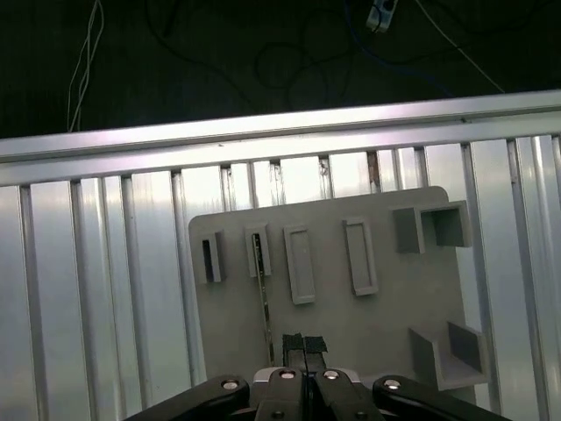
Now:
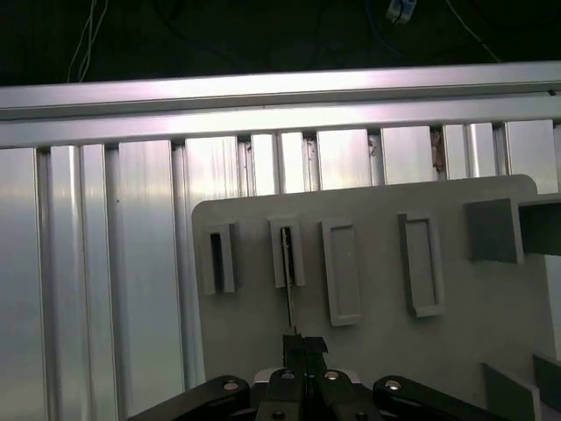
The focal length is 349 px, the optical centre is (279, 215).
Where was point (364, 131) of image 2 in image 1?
[316, 157]
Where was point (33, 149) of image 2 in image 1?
[68, 181]
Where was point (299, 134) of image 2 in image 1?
[267, 162]
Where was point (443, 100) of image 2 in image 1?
[376, 131]
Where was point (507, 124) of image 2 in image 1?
[425, 147]
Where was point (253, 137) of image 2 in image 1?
[232, 165]
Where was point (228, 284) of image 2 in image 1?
[216, 276]
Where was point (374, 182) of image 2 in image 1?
[326, 195]
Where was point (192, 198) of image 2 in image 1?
[188, 213]
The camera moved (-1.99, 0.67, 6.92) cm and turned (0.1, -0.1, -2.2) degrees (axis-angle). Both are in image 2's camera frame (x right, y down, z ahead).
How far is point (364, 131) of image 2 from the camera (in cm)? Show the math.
Same point in image 1: (316, 157)
Lens distortion: small
With the camera's turn undone = (316, 157) rotated by (-0.1, 0.1, 2.2) degrees = (319, 159)
Shift in x = 319 - 364 = -45 px
Pixels from centre = 319 - 279 = 40 px
Depth = (focal length × move right - pixels from centre × move ahead) / shift = (349 × (-1.99) - 40 × 6.92) / (-45) = (-694.51 - 276.8) / (-45) = -971.31 / (-45) = 21.6 cm
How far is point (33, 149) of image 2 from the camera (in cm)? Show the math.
Same point in image 1: (68, 181)
Lens distortion: small
With the camera's turn undone = (68, 181) rotated by (-0.1, 0.1, 2.2) degrees = (70, 174)
Shift in x = 70 - 33 = 37 px
Pixels from centre = 70 - 279 = -209 px
Depth = (focal length × move right - pixels from centre × move ahead) / shift = (349 × (-1.99) - (-209) × 6.92) / 37 = (-694.51 - (-1446.28)) / 37 = 751.77 / 37 = 20.3 cm
